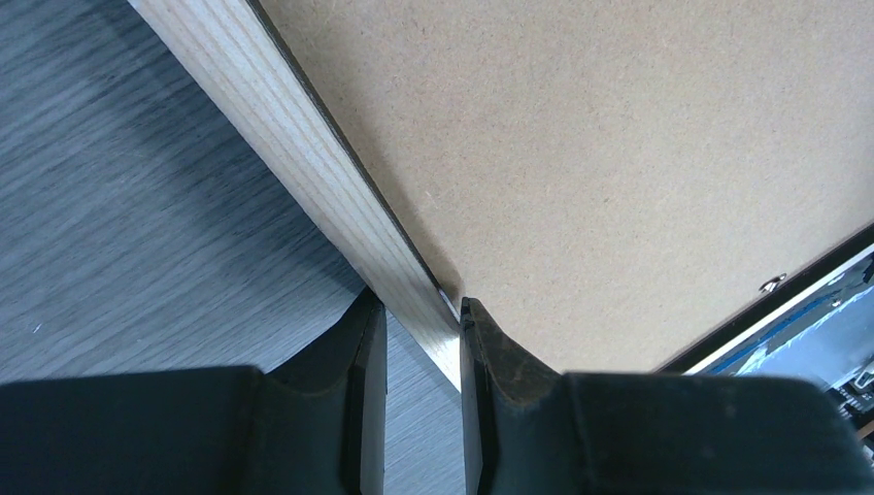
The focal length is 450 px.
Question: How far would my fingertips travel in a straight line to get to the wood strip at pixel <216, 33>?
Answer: About 10 centimeters from the wood strip at pixel <216, 33>.

